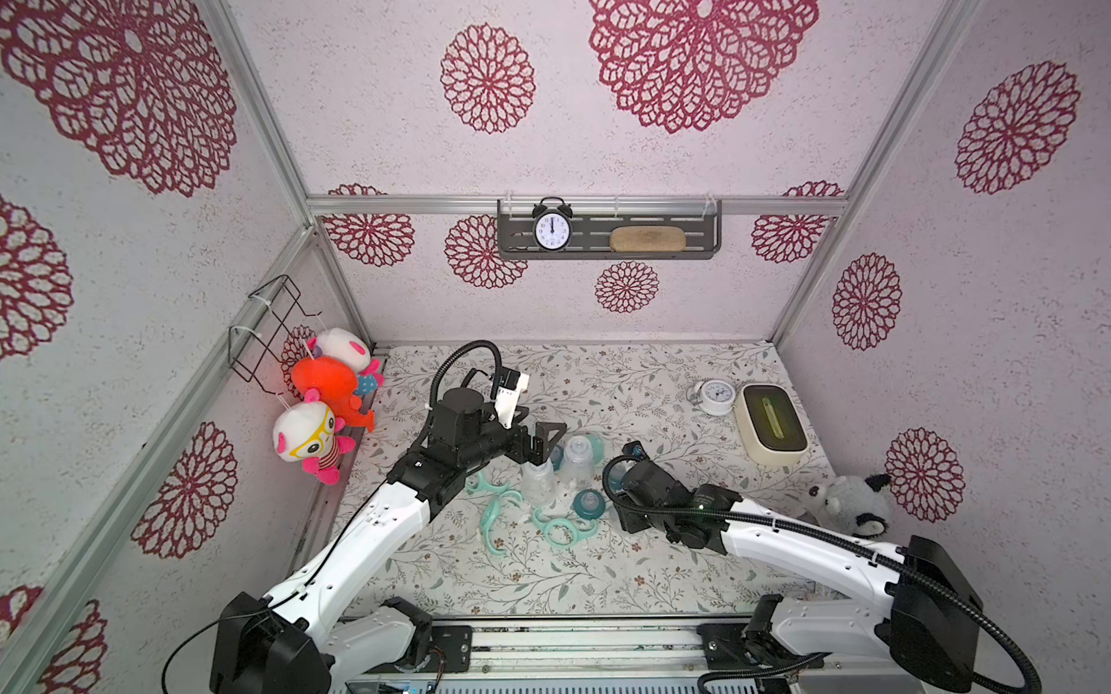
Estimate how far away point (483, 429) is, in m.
0.66
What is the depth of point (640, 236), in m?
0.92
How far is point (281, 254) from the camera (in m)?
0.89
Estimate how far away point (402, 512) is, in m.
0.51
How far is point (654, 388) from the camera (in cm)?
113.9
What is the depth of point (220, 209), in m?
0.72
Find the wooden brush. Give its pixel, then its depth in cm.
(622, 239), 92.6 cm
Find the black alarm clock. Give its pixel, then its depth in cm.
(552, 225), 91.2 cm
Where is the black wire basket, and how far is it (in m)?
(272, 313), 0.806 m
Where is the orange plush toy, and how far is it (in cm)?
(328, 376), 89.1 cm
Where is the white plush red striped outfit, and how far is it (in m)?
(306, 430), 0.819 m
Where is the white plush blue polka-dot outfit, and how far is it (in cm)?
(346, 346), 95.2 cm
